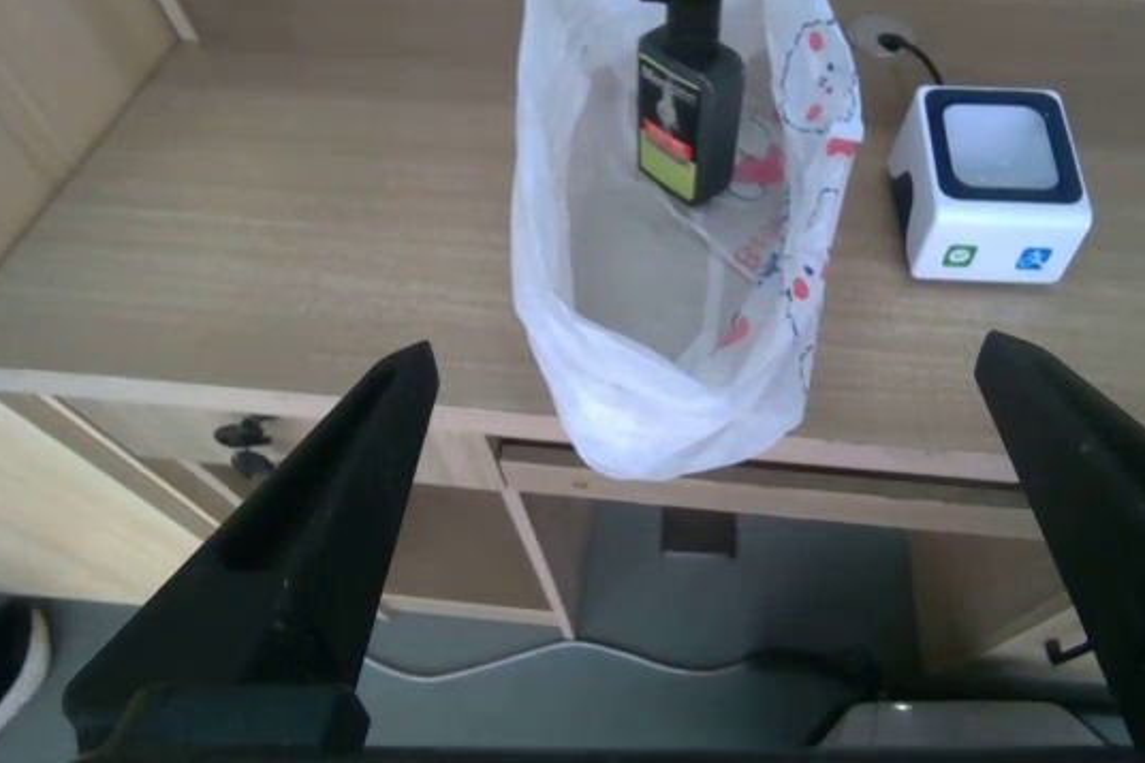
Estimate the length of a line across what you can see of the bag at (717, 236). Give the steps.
Physical span ≈ 15.9 cm
Endpoints: (513, 236), (832, 236)
Span in the image = 832 - 513 = 319 px
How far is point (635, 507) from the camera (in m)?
1.12
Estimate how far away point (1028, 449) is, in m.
0.11
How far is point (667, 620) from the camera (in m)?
1.02
